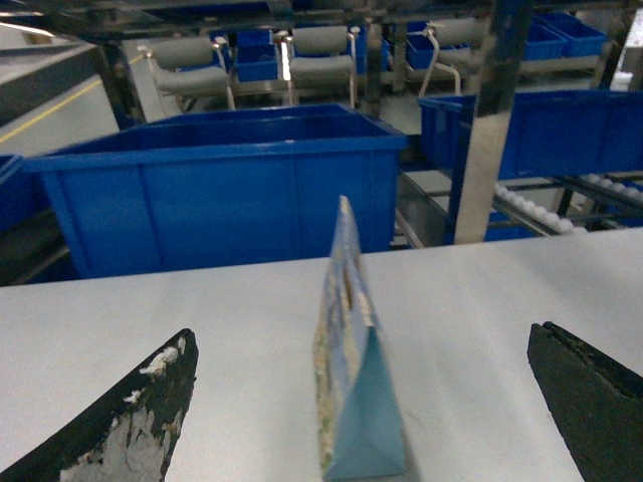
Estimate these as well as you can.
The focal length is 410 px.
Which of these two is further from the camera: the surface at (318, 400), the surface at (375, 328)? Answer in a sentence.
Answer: Of the surface at (318, 400) and the surface at (375, 328), the camera is farther from the surface at (318, 400).
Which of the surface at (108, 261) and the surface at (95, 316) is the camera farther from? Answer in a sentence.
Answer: Out of the surface at (108, 261) and the surface at (95, 316), the one further from the camera is the surface at (108, 261).
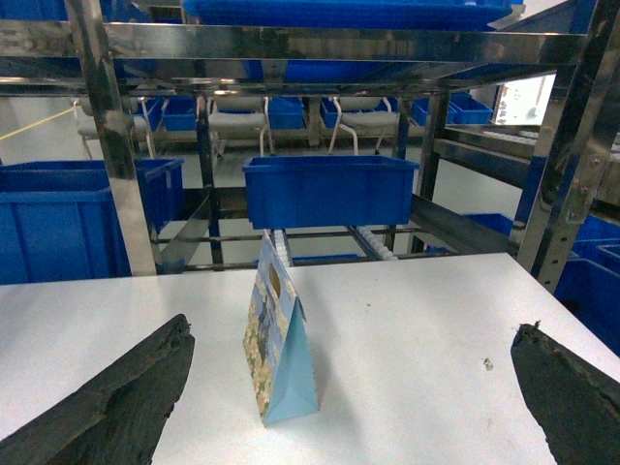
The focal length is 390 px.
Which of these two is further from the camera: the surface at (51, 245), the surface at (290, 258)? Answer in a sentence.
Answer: Of the surface at (51, 245) and the surface at (290, 258), the camera is farther from the surface at (290, 258).
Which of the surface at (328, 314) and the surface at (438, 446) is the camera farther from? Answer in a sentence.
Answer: Out of the surface at (328, 314) and the surface at (438, 446), the one further from the camera is the surface at (328, 314).
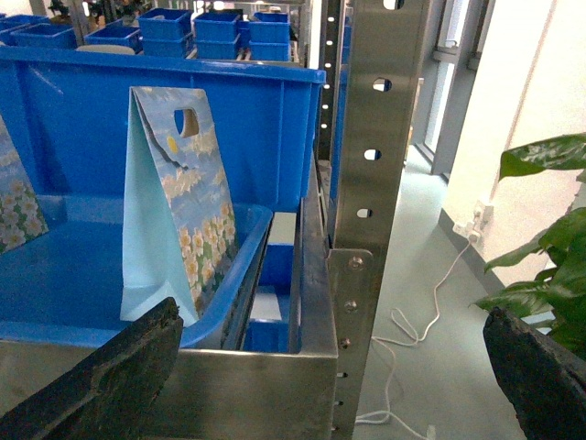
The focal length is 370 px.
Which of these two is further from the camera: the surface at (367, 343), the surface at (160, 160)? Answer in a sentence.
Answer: Of the surface at (367, 343) and the surface at (160, 160), the camera is farther from the surface at (367, 343).
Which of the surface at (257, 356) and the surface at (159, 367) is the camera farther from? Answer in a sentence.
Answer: Out of the surface at (257, 356) and the surface at (159, 367), the one further from the camera is the surface at (257, 356).
